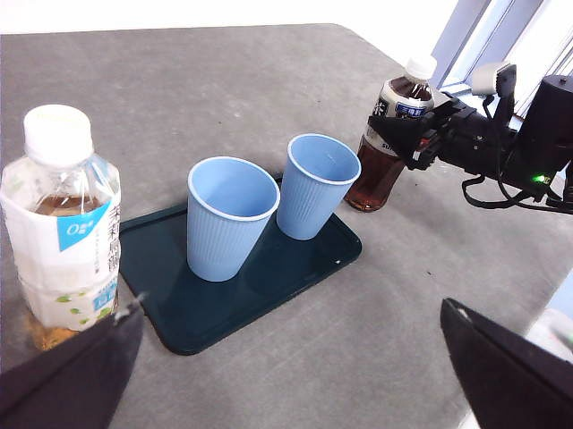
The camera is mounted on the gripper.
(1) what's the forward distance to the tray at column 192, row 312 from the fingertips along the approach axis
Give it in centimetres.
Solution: 22.7 cm.
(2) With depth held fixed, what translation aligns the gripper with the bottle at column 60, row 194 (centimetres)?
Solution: 12.5 cm left / 0.5 cm up.
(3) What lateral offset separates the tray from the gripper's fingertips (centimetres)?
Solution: 9.8 cm left.
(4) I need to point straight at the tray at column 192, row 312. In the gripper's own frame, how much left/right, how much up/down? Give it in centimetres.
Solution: 9.8 cm left / 15.3 cm down.
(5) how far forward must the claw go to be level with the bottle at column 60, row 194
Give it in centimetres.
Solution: 10.4 cm.
